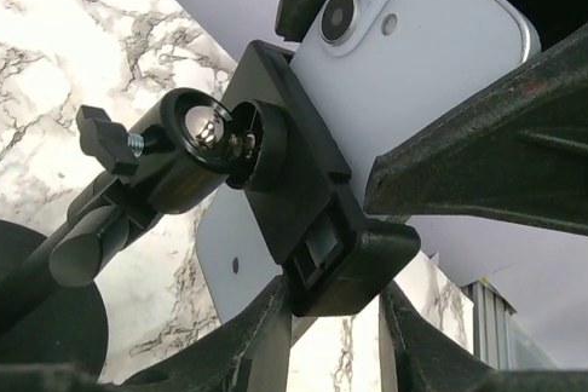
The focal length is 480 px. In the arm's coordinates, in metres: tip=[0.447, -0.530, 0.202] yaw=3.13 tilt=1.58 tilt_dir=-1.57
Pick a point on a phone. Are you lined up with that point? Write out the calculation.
Phone: pixel (416, 49)
Spot straight below the gripper: (335, 289)
Offset right in the picture ≈ -0.032 m (measured parallel to the ground, though from here the point appears right of the landing spot)
Offset up in the picture ≈ 0.029 m
Picture right, in the arm's axes = (cos(yaw), sin(yaw)) = (cos(3.13), sin(3.13)) = (-1.000, 0.012)
Picture up, in the arm's axes = (-sin(yaw), cos(yaw)) = (-0.012, -1.000)
Move = offset right × picture right + offset up × picture up = -0.032 × (-1.000, 0.012) + 0.029 × (-0.012, -1.000) = (0.032, -0.029) m
Goal = tip + move = (0.447, -0.530) + (0.032, -0.029) = (0.479, -0.559) m
Length of the move = √(0.032² + (-0.029)²) = 0.043 m
Lined up (within 0.02 m)? 0.043 ≥ 0.02, so no
